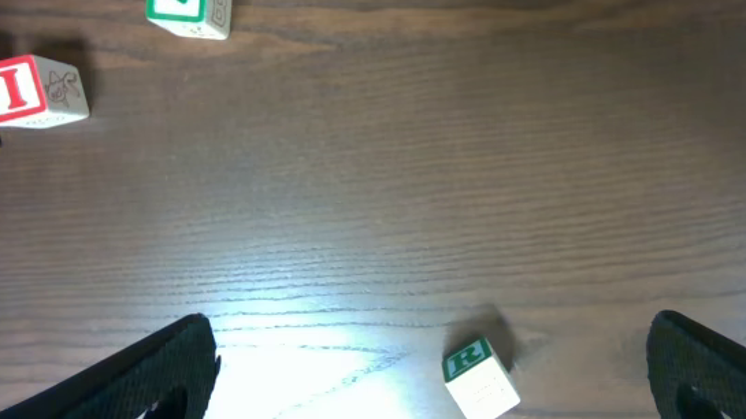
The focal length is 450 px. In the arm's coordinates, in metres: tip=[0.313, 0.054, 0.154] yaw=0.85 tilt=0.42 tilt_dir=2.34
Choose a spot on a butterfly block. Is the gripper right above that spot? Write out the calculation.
Butterfly block: at (37, 91)
Going straight down, the gripper lands at: (415, 242)
Error right in the image ~ -0.190 m
Error up in the image ~ 0.080 m
Image right, in the arm's axes = (cos(yaw), sin(yaw)) = (cos(0.85), sin(0.85)) = (0.660, 0.751)
Image up, in the arm's axes = (-sin(yaw), cos(yaw)) = (-0.751, 0.660)
Move = error right * image right + error up * image up = -0.190 * (0.660, 0.751) + 0.080 * (-0.751, 0.660) = (-0.185, -0.090) m
New position = tip + move = (0.313, 0.054) + (-0.185, -0.090) = (0.128, -0.036) m
Distance to move = sqrt((-0.185)**2 + (-0.090)**2) = 0.206 m
Lined up (within 0.02 m)? 0.206 >= 0.02, so no
